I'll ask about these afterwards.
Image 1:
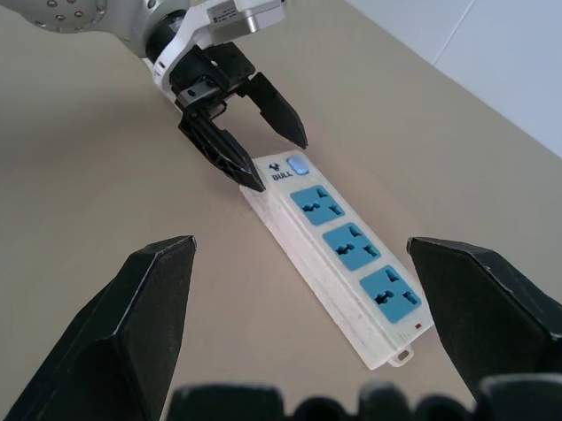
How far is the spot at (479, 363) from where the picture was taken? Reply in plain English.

Its depth is about 74 mm.

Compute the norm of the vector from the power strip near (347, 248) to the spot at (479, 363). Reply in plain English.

The distance is about 187 mm.

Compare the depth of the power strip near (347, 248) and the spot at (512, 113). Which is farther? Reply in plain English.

Farther: the spot at (512, 113)

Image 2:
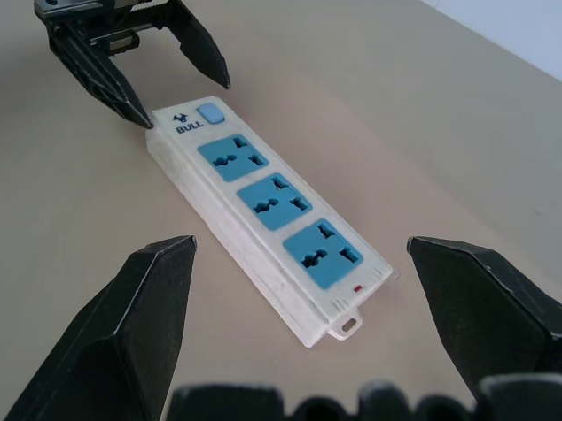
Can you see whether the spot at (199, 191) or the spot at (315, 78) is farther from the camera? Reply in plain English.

The spot at (315, 78) sits farther back.

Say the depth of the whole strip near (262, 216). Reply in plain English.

About 202 mm from the camera.

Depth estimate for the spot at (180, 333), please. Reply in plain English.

87 mm, roughly.

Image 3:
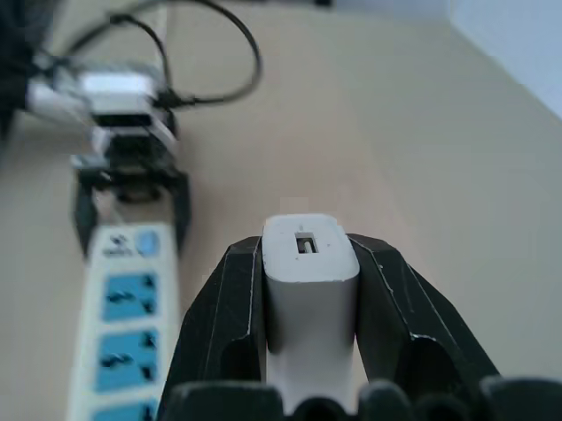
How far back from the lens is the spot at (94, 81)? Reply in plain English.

About 237 mm from the camera.

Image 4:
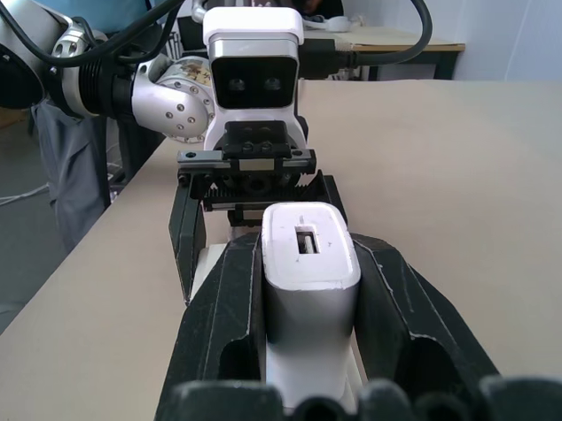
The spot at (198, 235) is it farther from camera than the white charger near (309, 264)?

yes

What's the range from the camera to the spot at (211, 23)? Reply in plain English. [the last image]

It's roughly 155 mm from the lens.

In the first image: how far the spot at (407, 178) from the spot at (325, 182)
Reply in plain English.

It comes to 145 mm.

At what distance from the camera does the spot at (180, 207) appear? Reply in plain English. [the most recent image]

Roughly 173 mm.

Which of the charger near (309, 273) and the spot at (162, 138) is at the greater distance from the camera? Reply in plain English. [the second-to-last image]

Probably the spot at (162, 138).

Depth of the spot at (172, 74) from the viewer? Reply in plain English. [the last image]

About 271 mm from the camera.

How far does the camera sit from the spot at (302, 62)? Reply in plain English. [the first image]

About 486 mm.

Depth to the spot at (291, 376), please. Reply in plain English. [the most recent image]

I'd say 90 mm.

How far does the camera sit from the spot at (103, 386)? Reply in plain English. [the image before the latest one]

It's roughly 195 mm from the lens.

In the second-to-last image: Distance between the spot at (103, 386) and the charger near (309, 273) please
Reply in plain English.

About 183 mm, straight-line.

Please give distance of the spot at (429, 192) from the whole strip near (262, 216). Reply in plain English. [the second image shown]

Close to 169 mm.

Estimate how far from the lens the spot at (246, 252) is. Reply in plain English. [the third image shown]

It's about 79 mm away.

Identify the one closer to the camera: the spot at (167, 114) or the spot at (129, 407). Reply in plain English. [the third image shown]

The spot at (129, 407) is nearer.

